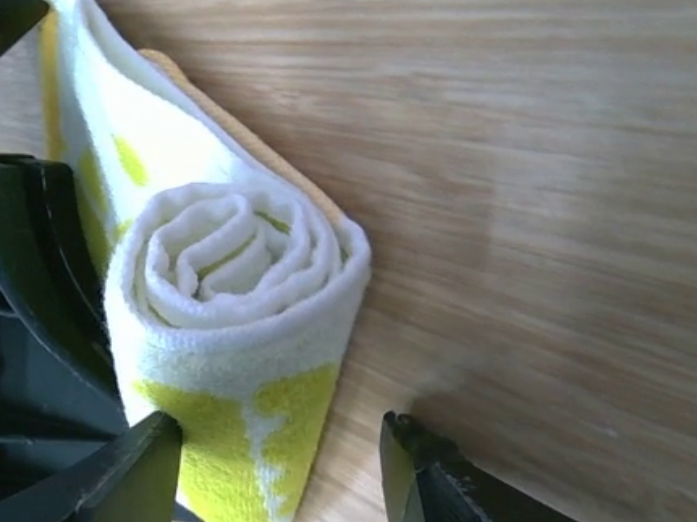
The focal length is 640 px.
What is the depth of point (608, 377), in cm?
10.5
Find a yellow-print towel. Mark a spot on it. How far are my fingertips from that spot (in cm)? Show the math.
Where the fingertips would meet: pixel (278, 429), depth ~ 14.9 cm
Yellow-print towel: pixel (240, 272), depth ~ 13.3 cm
Forward = object depth - fingertip depth = 13.3 - 14.9 = -1.6 cm
Right of the fingertips ~ -0.8 cm
Down from the fingertips ~ -3.5 cm
Straight-line distance = sqrt(forward**2 + right**2 + down**2) = sqrt((-1.6)**2 + (-0.8)**2 + (-3.5)**2) = 3.9 cm
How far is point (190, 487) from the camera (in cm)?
16.4
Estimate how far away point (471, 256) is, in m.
0.12
